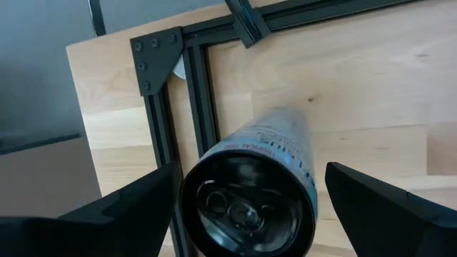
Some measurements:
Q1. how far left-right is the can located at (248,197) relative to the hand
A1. 0.3 cm to the left

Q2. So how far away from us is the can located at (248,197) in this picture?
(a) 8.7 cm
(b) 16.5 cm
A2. (a) 8.7 cm

